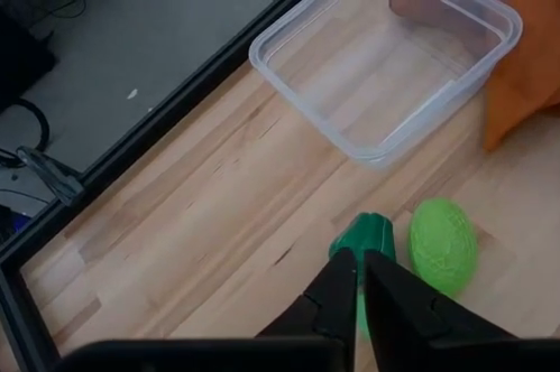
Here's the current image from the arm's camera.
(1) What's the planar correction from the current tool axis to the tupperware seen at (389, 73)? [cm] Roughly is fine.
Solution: Right: 5 centimeters; up: 6 centimeters.
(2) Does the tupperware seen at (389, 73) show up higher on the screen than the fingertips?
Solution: Yes.
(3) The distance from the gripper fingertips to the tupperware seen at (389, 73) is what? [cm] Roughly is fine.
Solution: Approx. 29 centimeters.
